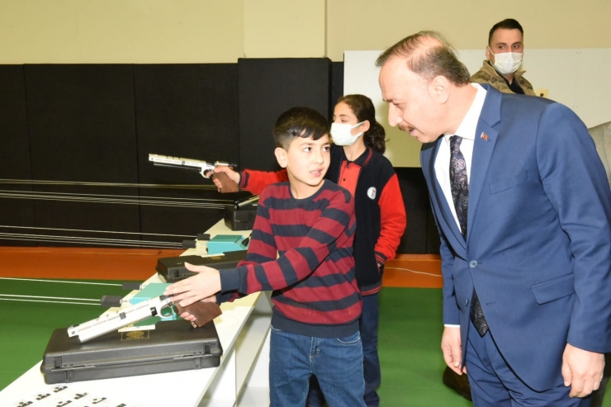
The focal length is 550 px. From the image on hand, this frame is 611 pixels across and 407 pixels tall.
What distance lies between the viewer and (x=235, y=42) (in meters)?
5.71

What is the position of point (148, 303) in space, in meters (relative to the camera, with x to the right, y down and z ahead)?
(-0.45, 0.29, 1.58)

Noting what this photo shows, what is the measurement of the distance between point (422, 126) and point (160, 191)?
4752 mm

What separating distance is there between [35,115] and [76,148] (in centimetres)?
55

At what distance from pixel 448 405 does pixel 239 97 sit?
11.3 ft

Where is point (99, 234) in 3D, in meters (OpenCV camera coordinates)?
(-2.24, 0.33, 6.01)

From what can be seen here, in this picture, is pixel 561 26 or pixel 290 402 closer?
pixel 290 402

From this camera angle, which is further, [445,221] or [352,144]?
[352,144]

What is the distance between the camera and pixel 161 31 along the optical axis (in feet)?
19.0

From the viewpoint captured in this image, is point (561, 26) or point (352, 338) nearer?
point (352, 338)

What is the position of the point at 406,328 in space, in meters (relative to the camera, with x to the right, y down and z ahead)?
(0.71, 0.88, 3.90)

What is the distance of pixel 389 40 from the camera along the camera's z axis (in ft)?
18.2

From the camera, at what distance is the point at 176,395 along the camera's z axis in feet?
4.81

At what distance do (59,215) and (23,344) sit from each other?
2.67 metres

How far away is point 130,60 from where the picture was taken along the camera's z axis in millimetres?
5816

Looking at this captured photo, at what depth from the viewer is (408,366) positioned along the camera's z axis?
3.33 meters

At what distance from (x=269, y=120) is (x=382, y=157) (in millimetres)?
2544

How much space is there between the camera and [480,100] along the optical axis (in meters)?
1.42

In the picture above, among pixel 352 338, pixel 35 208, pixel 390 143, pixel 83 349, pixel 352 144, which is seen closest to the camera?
pixel 83 349

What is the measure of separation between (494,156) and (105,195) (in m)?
5.22

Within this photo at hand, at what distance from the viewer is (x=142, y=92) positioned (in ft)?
18.6

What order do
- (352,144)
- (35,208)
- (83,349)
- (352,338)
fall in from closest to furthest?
(83,349), (352,338), (352,144), (35,208)

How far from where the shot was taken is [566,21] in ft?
17.5
